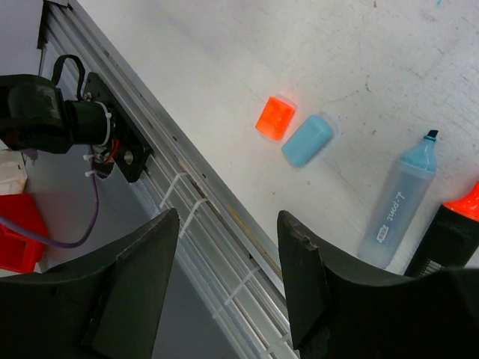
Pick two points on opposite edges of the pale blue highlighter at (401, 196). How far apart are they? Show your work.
True size ≈ 2.5 cm
Edges: (384, 187), (418, 205)
Apparent size = √((418 − 384)² + (205 − 187)²) = 38 px
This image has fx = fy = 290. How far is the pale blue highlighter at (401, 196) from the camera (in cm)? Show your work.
Distance = focal length × true size / apparent size = 290 × 2.5 / 38 = 19.1 cm
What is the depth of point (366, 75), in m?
0.215
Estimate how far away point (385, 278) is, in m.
0.066
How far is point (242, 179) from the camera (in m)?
0.300
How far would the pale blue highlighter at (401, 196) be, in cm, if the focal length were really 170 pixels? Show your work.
Distance = focal length × true size / apparent size = 170 × 2.5 / 38 = 11.2 cm
